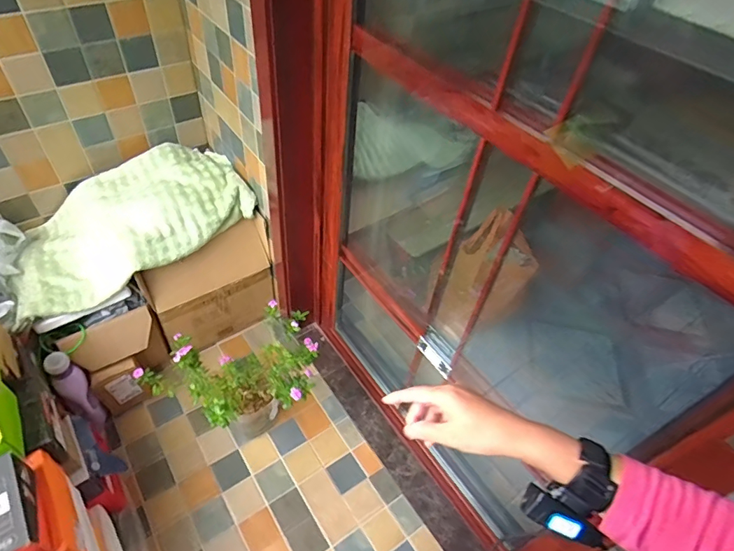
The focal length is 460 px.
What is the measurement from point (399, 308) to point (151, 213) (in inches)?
32.22

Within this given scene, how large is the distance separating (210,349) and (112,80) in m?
0.972

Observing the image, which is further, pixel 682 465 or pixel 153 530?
pixel 153 530

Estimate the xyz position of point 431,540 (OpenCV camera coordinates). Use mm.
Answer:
(191, 794, 1378)

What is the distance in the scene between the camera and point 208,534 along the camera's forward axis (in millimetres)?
1324

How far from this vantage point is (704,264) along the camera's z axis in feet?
1.865

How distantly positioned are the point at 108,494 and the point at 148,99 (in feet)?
4.094

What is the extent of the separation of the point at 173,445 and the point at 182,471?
89mm

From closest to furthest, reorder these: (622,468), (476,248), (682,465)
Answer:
(622,468), (682,465), (476,248)

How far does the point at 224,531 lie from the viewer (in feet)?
4.359

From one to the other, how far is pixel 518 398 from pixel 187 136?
1.593 metres

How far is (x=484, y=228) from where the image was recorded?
1.705 meters

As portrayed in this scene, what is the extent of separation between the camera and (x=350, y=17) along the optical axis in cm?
92.3

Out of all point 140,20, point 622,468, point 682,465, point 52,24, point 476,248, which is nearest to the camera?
point 622,468

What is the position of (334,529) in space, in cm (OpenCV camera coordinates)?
(-9.8, 75.9, 136.4)

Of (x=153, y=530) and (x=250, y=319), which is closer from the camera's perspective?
(x=153, y=530)

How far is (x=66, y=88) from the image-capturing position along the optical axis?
4.379ft

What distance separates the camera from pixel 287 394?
119.1 centimetres

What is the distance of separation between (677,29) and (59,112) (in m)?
2.098

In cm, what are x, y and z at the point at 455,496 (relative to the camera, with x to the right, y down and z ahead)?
(27.4, 68.4, 143.2)

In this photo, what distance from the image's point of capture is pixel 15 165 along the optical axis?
138.1cm

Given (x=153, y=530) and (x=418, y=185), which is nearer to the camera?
(x=153, y=530)

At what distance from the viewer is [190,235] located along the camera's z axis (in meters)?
1.422
